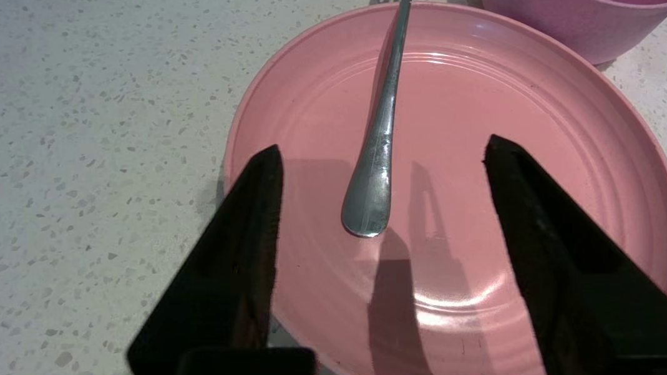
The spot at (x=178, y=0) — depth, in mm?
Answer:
The camera is 243 millimeters from the spot at (x=178, y=0).
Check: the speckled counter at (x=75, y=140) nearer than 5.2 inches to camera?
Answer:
no
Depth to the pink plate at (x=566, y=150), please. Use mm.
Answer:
It's about 204 millimeters away.
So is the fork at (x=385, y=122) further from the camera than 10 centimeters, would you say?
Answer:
yes
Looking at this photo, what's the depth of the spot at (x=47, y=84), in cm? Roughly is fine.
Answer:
About 21 centimeters.
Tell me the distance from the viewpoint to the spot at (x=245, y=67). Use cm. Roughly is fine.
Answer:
The camera is 22 centimeters from the spot at (x=245, y=67).
